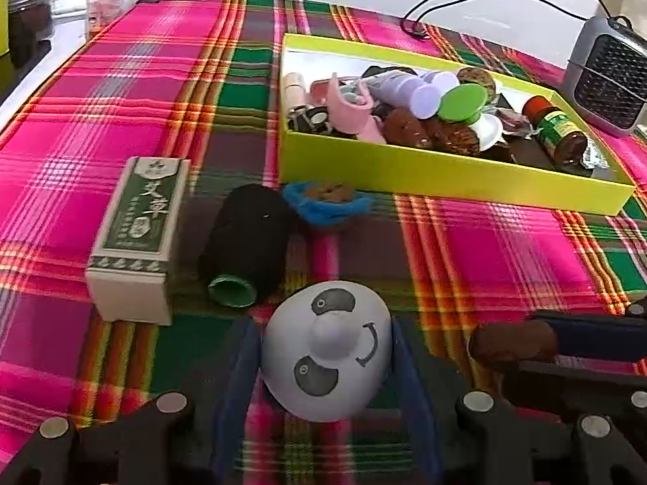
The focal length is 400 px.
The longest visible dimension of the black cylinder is 0.054 m.
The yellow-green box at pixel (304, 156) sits 0.211 m from the camera.
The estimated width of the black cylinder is 0.033 m.
